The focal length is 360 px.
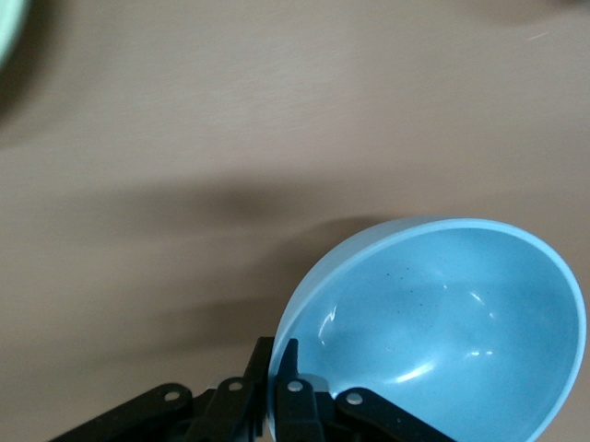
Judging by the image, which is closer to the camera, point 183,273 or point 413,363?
point 413,363

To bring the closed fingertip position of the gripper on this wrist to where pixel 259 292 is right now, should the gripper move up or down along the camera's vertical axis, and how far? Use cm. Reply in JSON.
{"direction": "up", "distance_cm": 2.4}

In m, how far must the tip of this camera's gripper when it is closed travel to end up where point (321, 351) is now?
0.02

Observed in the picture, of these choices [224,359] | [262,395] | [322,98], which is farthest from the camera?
[224,359]

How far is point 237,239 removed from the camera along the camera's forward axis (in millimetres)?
195

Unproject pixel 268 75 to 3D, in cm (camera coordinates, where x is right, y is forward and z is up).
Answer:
(-1.5, 18.1, 7.6)

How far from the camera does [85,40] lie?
16.7 centimetres

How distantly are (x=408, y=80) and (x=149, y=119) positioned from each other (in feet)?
0.45

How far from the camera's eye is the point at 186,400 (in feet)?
0.36

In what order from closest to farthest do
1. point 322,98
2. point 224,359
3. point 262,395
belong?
point 262,395 < point 322,98 < point 224,359

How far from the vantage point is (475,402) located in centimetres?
15.9

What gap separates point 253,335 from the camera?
8.20 inches

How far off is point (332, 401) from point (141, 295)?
0.13 meters

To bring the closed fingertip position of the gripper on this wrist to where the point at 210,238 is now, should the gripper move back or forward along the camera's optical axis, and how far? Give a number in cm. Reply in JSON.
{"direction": "forward", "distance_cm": 3.0}

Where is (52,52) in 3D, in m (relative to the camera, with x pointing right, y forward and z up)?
(-0.115, 0.166, 0.081)

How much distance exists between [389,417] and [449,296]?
0.284 feet

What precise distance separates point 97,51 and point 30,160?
63 millimetres

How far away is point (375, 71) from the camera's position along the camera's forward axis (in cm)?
18.8

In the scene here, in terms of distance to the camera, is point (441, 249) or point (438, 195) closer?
point (441, 249)

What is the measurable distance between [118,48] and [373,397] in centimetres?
18.6

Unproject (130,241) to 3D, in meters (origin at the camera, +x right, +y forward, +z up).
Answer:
(-0.089, 0.189, -0.009)

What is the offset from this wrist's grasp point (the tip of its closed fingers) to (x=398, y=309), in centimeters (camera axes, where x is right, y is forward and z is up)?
(5.9, 0.8, 2.1)

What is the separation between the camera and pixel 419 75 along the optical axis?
19.2cm

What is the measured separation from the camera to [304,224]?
19.8 centimetres

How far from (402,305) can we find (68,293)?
0.17 meters

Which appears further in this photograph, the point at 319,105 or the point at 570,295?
the point at 319,105

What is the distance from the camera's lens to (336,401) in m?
0.11
